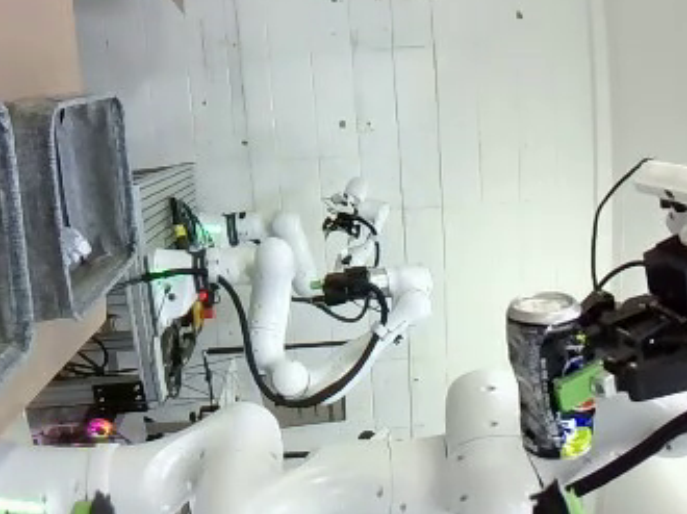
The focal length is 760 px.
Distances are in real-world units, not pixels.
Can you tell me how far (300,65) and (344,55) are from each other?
0.207 m

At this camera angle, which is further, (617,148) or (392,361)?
(392,361)

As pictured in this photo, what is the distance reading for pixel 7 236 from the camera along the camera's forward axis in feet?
1.966

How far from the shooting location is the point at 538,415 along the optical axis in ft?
1.680

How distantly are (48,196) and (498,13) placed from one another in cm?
313.1

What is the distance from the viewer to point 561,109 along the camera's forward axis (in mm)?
3539

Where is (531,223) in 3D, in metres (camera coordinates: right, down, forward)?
(0.930, -0.171, 3.653)

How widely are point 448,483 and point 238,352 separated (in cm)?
174.4

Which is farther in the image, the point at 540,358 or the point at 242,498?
the point at 242,498

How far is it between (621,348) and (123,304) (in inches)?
62.92

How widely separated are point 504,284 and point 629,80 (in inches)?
46.54

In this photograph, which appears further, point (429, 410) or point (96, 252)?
point (429, 410)

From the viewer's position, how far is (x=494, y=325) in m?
3.759

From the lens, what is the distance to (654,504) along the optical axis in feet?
9.970

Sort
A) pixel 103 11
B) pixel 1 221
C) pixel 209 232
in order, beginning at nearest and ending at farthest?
pixel 1 221, pixel 209 232, pixel 103 11

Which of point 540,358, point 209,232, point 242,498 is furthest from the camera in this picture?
point 209,232

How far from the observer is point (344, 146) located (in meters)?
3.515

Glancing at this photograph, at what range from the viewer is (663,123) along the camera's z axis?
2881mm

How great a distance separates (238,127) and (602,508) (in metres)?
2.648

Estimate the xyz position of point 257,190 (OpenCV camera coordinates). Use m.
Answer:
(-0.402, -0.316, 3.531)

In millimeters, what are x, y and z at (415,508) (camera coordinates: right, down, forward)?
(90, 303, 879)

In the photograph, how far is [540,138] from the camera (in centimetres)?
356.3

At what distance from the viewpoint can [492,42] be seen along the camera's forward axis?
11.332 feet
